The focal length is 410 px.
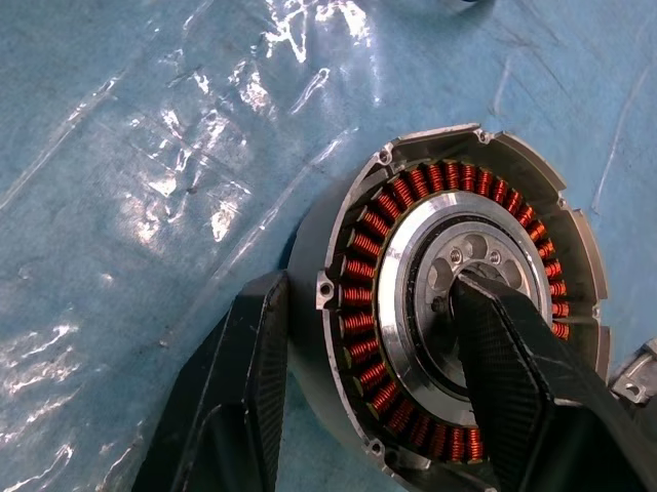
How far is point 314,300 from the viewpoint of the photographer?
8.9cm

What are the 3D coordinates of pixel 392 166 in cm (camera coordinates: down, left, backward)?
(-2.2, -1.9, -11.0)

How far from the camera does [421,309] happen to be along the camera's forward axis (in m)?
0.099

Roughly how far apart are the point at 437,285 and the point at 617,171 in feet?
0.514

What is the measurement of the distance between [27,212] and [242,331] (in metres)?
0.055

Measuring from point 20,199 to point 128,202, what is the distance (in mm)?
21

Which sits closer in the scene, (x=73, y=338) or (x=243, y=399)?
(x=243, y=399)

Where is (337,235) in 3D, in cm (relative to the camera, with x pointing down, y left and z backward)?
(-0.3, -0.3, -9.2)

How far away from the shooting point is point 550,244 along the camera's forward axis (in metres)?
0.125

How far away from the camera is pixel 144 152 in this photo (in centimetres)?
9.8

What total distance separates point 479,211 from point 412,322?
3.8 cm

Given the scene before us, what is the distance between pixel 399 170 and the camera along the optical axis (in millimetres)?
111

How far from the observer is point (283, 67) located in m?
0.118

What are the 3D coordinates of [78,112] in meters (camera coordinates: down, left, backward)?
(-0.031, 0.056, -0.092)

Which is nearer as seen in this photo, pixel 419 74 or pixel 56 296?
pixel 56 296

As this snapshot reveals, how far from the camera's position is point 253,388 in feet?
0.208

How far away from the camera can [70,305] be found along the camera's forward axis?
8.7 centimetres

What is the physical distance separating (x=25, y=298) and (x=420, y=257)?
0.291 feet

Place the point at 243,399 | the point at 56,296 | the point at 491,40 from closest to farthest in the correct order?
the point at 243,399 < the point at 56,296 < the point at 491,40

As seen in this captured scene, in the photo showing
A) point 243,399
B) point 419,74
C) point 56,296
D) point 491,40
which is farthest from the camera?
point 491,40

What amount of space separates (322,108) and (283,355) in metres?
0.074

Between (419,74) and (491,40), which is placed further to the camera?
(491,40)

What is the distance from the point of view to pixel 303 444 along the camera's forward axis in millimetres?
106
